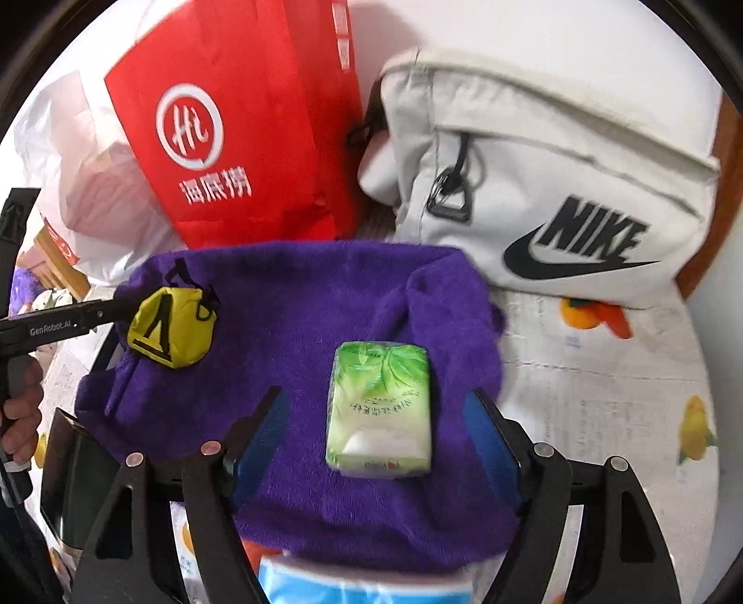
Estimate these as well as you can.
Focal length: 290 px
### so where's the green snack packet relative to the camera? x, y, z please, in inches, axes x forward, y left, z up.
(6.0, -0.1, -1.7)

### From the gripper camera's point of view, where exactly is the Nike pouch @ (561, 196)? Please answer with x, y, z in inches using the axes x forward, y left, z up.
(5.8, -4.7, 3.1)

